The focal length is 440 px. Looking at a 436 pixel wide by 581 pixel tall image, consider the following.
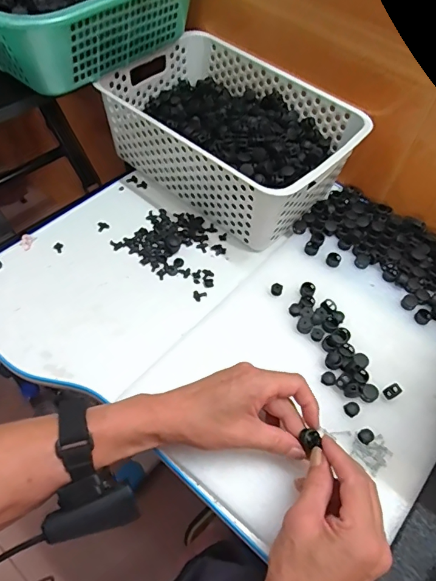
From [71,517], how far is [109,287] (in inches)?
10.00

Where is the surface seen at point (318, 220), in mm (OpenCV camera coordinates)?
(130, -90, 574)

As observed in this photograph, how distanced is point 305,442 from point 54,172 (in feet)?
3.81

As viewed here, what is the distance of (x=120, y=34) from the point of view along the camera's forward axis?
523mm

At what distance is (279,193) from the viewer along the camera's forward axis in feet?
1.53

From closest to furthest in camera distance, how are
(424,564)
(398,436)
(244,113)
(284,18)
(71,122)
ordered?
(424,564) → (398,436) → (244,113) → (284,18) → (71,122)

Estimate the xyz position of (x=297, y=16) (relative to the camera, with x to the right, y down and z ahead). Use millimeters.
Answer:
(119, -410, 671)

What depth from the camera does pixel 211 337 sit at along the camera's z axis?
1.560 feet

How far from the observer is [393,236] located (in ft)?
1.86

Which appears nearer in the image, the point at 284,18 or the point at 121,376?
the point at 121,376

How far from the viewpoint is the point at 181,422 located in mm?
363

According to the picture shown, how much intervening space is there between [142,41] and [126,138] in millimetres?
117

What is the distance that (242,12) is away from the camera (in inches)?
26.19

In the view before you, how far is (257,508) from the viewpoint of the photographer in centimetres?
38.8

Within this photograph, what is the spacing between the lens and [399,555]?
361mm

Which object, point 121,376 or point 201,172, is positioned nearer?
point 121,376

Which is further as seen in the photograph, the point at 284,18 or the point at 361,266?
the point at 284,18

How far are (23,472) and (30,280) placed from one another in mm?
244

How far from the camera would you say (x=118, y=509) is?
1.119 ft

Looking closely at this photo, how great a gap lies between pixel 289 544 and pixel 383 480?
0.13m

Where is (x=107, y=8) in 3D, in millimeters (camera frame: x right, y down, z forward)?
(-118, -301, 479)

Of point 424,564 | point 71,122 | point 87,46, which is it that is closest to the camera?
point 424,564

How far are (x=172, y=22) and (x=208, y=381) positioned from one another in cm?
46.7
